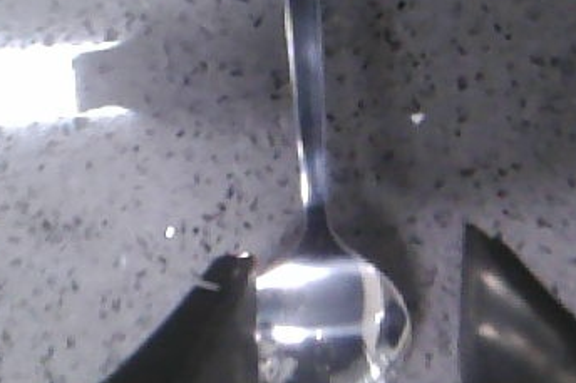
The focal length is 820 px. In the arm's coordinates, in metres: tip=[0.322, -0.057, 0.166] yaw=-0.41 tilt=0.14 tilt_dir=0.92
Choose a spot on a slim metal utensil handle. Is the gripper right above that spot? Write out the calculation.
Slim metal utensil handle: pixel (307, 114)
Spot straight below the gripper: (356, 183)
Gap right in the image ≈ -0.010 m
Gap up in the image ≈ 0.015 m
Image right, in the arm's axes = (cos(yaw), sin(yaw)) = (cos(-0.41), sin(-0.41)) = (0.917, -0.399)
Image up, in the arm's axes = (-sin(yaw), cos(yaw)) = (0.399, 0.917)
Move = gap right × image right + gap up × image up = -0.010 × (0.917, -0.399) + 0.015 × (0.399, 0.917) = (-0.003, 0.018) m
New position = tip + move = (0.322, -0.057) + (-0.003, 0.018) = (0.319, -0.039) m
Length of the move = √((-0.003)² + 0.018²) = 0.018 m
Lined up (within 0.02 m)? 0.018 < 0.02, so yes
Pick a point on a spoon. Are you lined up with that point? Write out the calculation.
Spoon: pixel (332, 316)
Spot straight below the gripper: (356, 183)
Gap right in the image ≈ -0.007 m
Gap up in the image ≈ -0.029 m
Image right, in the arm's axes = (cos(yaw), sin(yaw)) = (cos(-0.41), sin(-0.41)) = (0.917, -0.399)
Image up, in the arm's axes = (-sin(yaw), cos(yaw)) = (0.399, 0.917)
Move = gap right × image right + gap up × image up = -0.007 × (0.917, -0.399) + (-0.029) × (0.399, 0.917) = (-0.018, -0.024) m
New position = tip + move = (0.322, -0.057) + (-0.018, -0.024) = (0.304, -0.081) m
Length of the move = √((-0.018)² + (-0.024)²) = 0.030 m
Lined up (within 0.02 m)? 0.030 ≥ 0.02, so no
